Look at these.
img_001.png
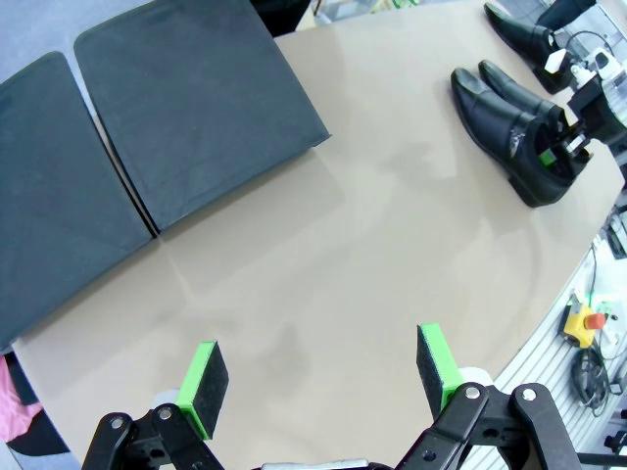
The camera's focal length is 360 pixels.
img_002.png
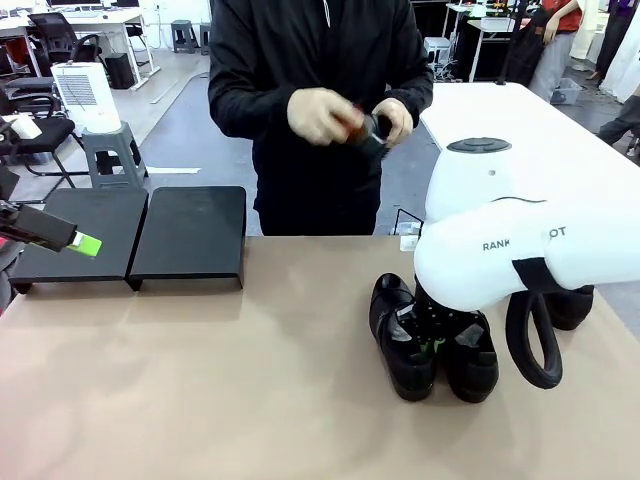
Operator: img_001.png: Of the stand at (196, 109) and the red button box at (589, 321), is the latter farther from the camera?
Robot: Yes
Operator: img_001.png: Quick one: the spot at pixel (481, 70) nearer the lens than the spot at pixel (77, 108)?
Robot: No
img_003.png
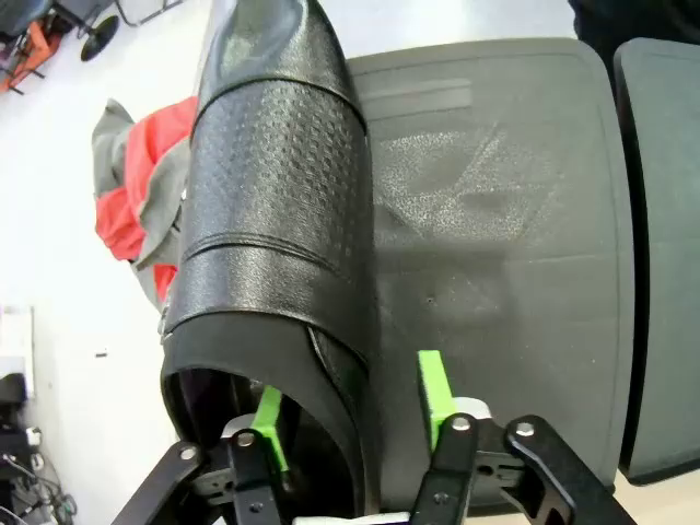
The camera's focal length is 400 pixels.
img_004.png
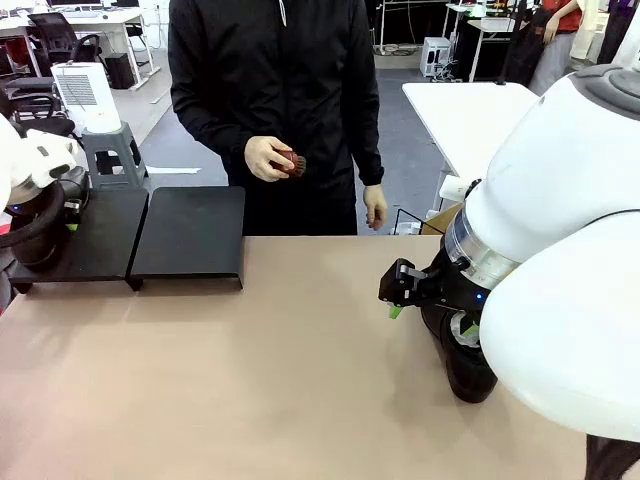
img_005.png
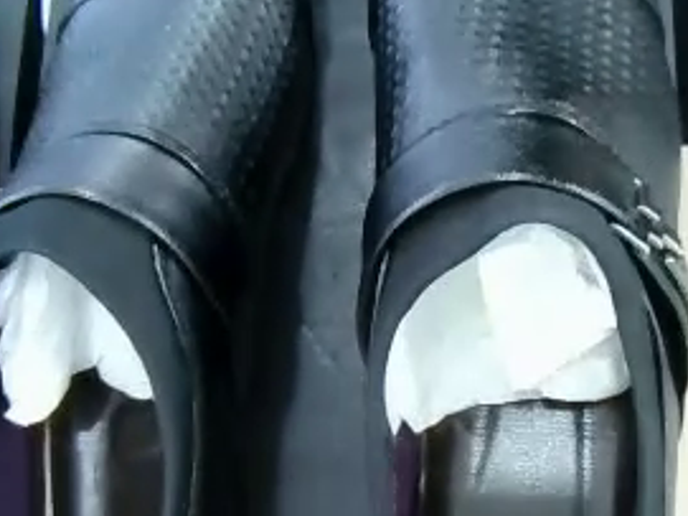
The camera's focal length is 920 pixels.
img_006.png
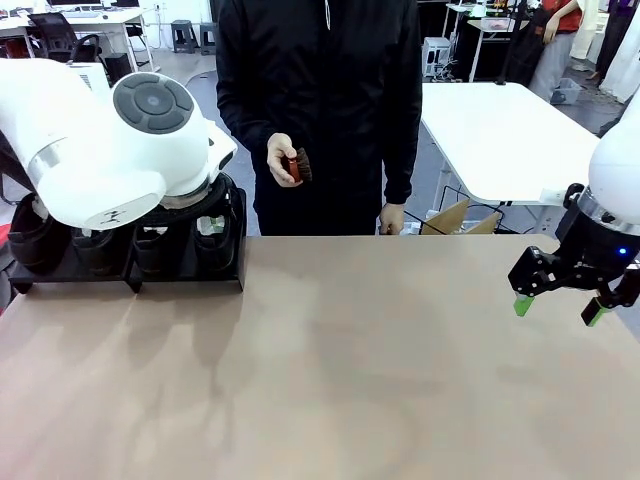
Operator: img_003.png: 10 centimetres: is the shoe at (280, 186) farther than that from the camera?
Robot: Yes
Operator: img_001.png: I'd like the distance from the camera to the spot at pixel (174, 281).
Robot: About 37.2 centimetres
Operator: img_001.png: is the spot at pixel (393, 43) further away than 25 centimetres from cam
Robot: Yes
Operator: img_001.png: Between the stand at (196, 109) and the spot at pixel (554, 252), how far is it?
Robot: About 58.7 centimetres
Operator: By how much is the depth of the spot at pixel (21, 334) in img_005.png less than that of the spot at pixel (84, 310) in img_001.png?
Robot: 10.8 centimetres
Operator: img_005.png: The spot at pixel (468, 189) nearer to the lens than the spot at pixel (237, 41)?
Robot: Yes
